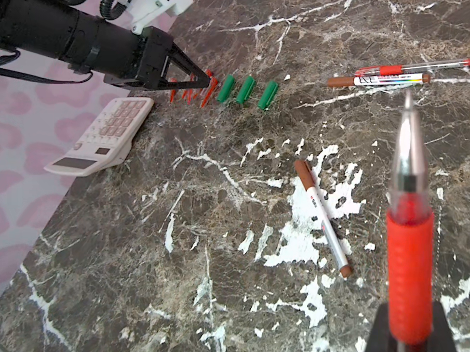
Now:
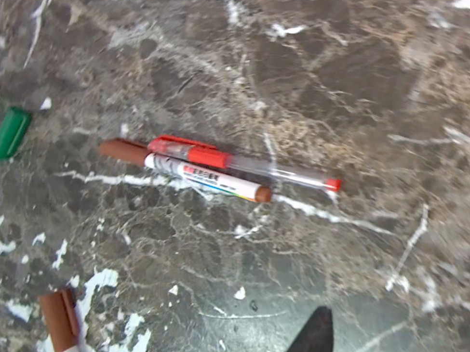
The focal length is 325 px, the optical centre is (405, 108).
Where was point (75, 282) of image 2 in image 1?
[310, 158]
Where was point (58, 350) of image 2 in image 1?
[307, 187]
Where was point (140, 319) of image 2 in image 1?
[354, 165]
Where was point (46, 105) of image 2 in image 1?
[287, 77]
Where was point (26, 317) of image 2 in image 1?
[279, 185]
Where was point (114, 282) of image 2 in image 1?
[336, 151]
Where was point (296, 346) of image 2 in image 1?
on the gripper
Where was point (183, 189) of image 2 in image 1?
[375, 93]
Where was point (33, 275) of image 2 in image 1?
[283, 161]
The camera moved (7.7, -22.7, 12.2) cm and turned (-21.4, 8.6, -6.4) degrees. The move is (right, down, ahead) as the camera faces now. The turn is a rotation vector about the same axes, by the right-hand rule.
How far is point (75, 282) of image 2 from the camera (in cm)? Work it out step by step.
In image 1: (310, 158)
Lens distortion: small, but non-square pixels can throw off triangulation
Depth ≈ 24.4 cm
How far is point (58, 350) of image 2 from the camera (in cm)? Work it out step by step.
In image 1: (307, 187)
Lens distortion: small, but non-square pixels can throw off triangulation
Depth ≈ 22.6 cm
